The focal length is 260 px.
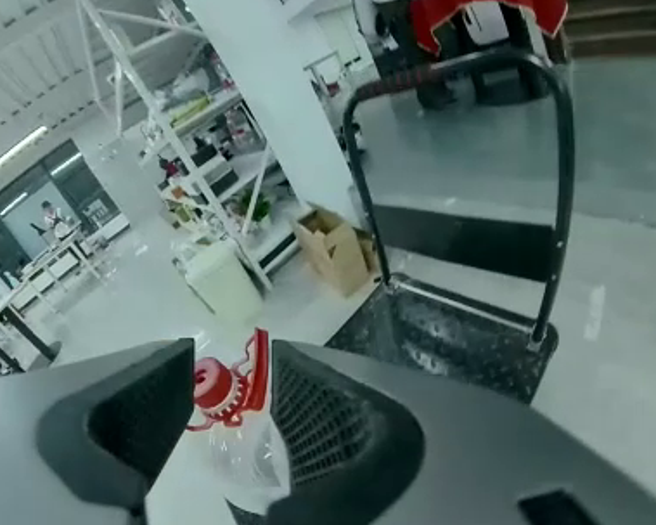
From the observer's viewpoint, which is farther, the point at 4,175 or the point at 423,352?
the point at 4,175

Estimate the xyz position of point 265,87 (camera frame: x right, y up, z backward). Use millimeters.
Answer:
(-237, 787, -999)

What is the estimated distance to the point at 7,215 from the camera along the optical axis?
9.099ft

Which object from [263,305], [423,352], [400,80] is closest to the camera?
[400,80]

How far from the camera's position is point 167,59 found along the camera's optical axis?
40.10 inches

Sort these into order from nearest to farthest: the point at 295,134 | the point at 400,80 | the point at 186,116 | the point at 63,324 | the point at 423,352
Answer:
the point at 400,80 → the point at 423,352 → the point at 186,116 → the point at 295,134 → the point at 63,324

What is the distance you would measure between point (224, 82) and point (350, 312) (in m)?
1.33

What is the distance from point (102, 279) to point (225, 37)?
3.68 metres

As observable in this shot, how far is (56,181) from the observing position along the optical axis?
10.907 feet

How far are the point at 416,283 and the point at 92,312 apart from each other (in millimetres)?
3219

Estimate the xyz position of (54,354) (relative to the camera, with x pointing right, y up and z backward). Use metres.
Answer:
(-2.733, -1.175, -1.775)

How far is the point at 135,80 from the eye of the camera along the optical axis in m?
0.72

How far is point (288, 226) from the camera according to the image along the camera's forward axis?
5.279 ft

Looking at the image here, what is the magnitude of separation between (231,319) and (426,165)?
1338 mm

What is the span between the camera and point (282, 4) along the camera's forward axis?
5301 millimetres

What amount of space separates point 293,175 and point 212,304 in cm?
80.7

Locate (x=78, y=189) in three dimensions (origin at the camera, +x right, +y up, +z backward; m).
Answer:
(-5.160, 1.395, -3.696)

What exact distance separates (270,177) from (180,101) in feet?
2.87

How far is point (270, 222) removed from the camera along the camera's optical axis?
1687mm

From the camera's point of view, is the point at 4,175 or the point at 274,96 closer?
the point at 274,96

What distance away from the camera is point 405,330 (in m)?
0.86

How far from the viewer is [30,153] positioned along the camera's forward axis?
2722 millimetres

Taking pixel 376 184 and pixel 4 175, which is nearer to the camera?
pixel 376 184
